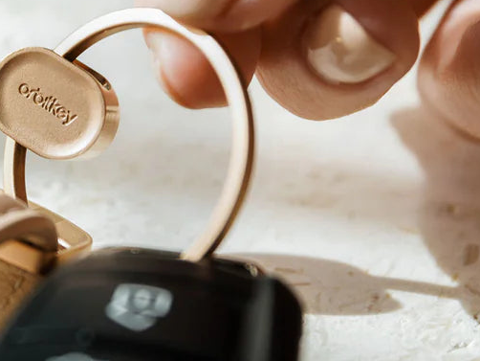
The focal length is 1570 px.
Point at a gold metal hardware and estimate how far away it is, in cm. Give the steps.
Location: (84, 100)
Edges: (0, 65), (252, 151)
Size in the image = sqrt((252 - 0)**2 + (151 - 65)**2) = 266 px
Actual size ~ 3.2 cm
Distance from the camera = focal length * actual size / size in the image = 1570 * 3.2 / 266 = 18.9 cm
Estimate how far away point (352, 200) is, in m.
0.227
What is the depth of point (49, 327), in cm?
16.1
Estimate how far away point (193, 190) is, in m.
0.230
